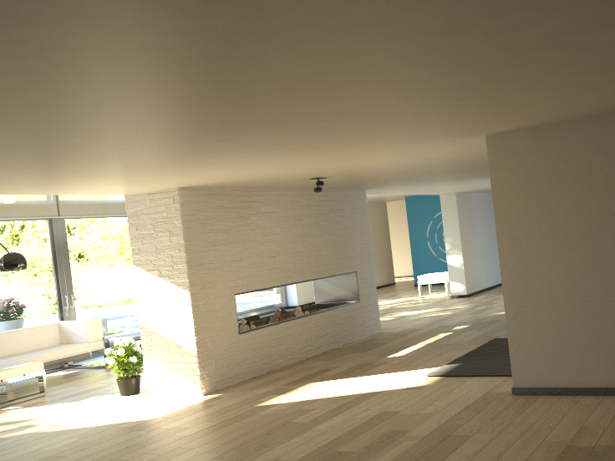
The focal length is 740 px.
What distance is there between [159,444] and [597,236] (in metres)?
3.41

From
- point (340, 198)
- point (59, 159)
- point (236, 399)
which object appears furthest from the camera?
point (340, 198)

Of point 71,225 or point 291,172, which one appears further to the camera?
point 71,225

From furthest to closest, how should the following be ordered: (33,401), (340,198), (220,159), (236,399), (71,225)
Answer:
(71,225) → (340,198) → (33,401) → (236,399) → (220,159)

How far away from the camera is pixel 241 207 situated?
7.72 m

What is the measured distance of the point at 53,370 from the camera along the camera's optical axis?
9890 millimetres

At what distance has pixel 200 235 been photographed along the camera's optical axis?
7126mm

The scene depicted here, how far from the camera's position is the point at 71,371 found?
385 inches

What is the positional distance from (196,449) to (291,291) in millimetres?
10629

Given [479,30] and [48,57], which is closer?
[48,57]

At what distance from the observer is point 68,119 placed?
334 centimetres

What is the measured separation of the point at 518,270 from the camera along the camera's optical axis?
17.7ft

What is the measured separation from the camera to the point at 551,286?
5.26m

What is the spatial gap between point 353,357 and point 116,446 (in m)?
3.32

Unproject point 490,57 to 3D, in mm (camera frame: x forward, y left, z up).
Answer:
(2964, -737, 697)

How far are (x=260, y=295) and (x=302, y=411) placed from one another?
927cm

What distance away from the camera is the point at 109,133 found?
378 centimetres

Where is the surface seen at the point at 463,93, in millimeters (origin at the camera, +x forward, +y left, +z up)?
(3685, -779, 686)

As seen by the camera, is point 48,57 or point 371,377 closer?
point 48,57

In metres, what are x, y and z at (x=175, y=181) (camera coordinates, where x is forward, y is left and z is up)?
(6.41, 1.12, 0.42)

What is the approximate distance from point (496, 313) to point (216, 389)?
198 inches

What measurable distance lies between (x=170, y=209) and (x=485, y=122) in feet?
10.9

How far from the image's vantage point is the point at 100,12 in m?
1.99
